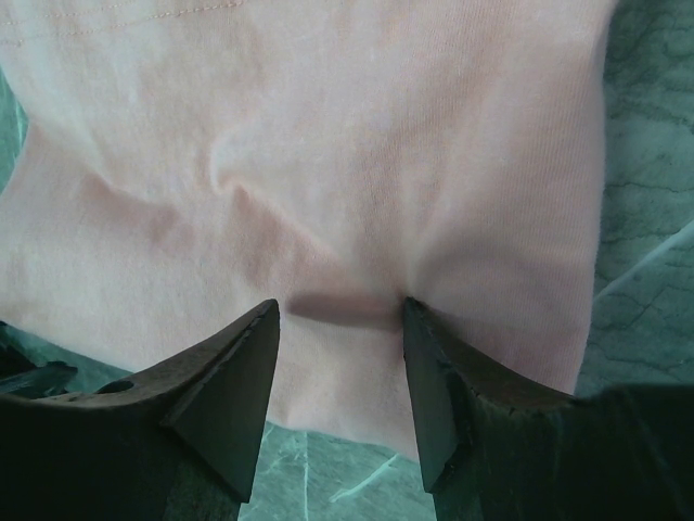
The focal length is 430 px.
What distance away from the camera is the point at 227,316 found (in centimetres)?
16.7

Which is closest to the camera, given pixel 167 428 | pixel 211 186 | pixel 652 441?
pixel 652 441

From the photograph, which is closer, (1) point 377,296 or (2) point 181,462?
(2) point 181,462

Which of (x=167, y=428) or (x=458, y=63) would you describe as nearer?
(x=167, y=428)

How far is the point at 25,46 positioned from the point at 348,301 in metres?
0.176

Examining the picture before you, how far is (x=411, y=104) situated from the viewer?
0.388 ft

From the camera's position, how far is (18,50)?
18.2cm

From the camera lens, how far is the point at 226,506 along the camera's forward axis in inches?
3.64

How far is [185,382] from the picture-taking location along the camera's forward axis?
0.257 ft

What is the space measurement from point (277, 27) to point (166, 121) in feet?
0.200

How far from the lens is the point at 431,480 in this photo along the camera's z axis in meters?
0.099

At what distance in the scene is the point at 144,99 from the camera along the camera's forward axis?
163 millimetres

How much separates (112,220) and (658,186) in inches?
7.67

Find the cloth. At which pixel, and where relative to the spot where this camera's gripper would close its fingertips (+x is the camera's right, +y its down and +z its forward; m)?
(325, 141), offset (-0.004, -0.055, -0.016)

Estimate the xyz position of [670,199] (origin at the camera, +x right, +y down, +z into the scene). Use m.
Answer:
(0.076, -0.014, 0.102)

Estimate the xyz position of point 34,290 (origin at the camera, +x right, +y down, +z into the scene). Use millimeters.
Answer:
(-148, 15, 194)

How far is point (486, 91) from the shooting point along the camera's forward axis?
110 millimetres

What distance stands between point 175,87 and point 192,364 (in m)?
0.113
